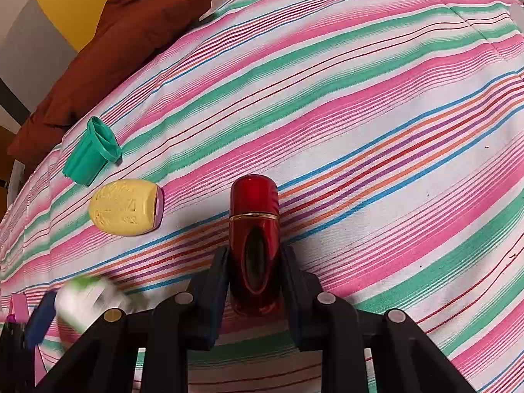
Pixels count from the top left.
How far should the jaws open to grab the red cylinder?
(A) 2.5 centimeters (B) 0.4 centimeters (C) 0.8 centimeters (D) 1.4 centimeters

A

